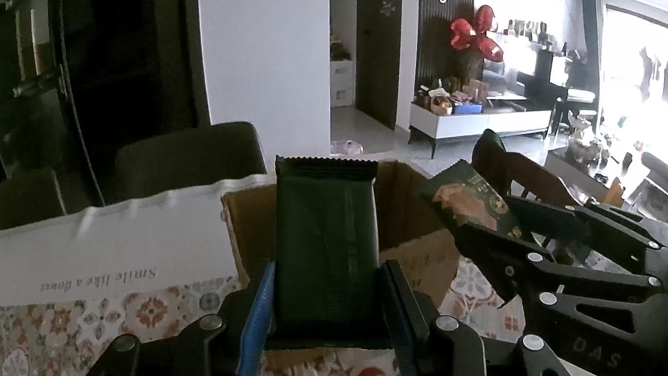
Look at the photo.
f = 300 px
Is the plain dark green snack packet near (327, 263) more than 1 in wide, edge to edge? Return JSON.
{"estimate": true}
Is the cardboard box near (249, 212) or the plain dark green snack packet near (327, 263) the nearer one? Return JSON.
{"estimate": "plain dark green snack packet"}
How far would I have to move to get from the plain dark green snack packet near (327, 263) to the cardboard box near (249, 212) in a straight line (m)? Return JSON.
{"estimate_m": 0.23}
